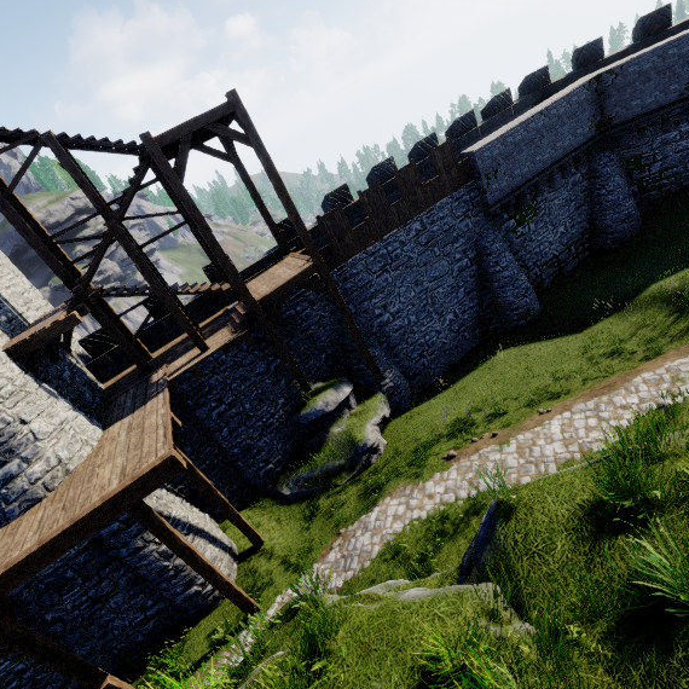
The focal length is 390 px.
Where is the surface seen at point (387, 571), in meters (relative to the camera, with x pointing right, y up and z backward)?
(1.16, -6.10, -10.43)

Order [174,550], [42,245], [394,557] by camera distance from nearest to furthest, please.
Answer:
[174,550] → [394,557] → [42,245]

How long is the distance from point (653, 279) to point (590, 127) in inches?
341

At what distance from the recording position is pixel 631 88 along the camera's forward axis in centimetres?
1874

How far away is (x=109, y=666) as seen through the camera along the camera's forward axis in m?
11.7

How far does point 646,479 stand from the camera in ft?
15.8

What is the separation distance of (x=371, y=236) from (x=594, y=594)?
14485 millimetres

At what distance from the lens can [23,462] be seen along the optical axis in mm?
10018

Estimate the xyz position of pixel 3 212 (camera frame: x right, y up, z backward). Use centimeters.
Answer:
(-1065, 413, -1206)

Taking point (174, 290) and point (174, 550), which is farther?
point (174, 290)

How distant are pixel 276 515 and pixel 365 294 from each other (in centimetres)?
976

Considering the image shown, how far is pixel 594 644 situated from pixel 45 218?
325 feet

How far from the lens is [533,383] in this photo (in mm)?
15203

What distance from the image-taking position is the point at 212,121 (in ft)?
39.5

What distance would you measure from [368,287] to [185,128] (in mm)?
8993

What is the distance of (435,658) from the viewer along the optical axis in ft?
14.5

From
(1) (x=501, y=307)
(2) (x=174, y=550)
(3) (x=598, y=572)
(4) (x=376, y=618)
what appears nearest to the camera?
(3) (x=598, y=572)

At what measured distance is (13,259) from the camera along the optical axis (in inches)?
3073

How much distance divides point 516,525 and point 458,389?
12513mm

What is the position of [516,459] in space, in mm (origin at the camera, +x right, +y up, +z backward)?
(5084, -3400, -11416)

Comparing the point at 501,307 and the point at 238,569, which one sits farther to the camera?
the point at 501,307

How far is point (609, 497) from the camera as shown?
192 inches

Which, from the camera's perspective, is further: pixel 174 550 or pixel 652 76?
pixel 652 76
